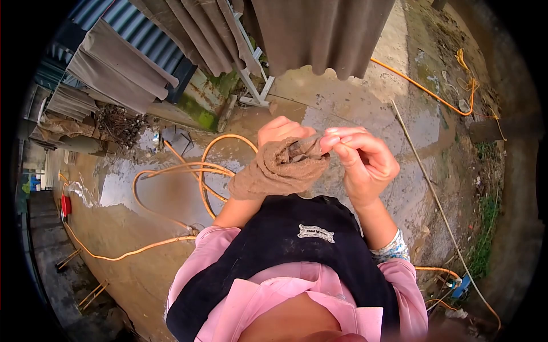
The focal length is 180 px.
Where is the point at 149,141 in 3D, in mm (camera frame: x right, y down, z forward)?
(-1442, -402, 1464)

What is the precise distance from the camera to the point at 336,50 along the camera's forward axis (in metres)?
0.437

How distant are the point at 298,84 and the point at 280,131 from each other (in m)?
1.432

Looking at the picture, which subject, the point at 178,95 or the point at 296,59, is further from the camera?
the point at 178,95

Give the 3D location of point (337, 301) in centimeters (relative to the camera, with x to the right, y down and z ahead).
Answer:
(5.3, 11.8, 13.2)

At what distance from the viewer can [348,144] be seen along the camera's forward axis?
0.547 ft

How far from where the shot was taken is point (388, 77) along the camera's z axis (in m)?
1.326

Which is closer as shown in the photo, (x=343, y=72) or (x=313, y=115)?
(x=343, y=72)

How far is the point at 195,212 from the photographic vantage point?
1.416 metres

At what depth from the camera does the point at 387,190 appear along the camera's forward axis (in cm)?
134.0

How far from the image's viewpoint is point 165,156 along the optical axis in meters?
1.465

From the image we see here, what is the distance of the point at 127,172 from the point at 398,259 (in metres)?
2.367

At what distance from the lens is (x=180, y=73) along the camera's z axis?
2.292ft

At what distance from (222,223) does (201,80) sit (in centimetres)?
107.2

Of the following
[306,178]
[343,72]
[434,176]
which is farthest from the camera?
[434,176]

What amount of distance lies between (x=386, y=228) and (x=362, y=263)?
8.8cm

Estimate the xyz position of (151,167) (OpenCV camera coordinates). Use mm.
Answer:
(-1389, -118, 1479)

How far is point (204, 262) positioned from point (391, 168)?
0.281m

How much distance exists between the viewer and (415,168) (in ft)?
4.379

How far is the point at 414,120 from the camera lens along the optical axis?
4.413ft

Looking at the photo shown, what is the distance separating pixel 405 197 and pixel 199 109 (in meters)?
1.874

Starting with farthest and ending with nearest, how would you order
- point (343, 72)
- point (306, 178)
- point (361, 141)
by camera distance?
1. point (343, 72)
2. point (306, 178)
3. point (361, 141)

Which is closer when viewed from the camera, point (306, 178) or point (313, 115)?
point (306, 178)
